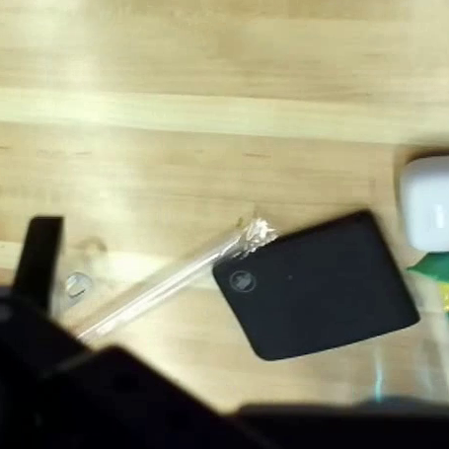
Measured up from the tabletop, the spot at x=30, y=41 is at 0.0 cm.
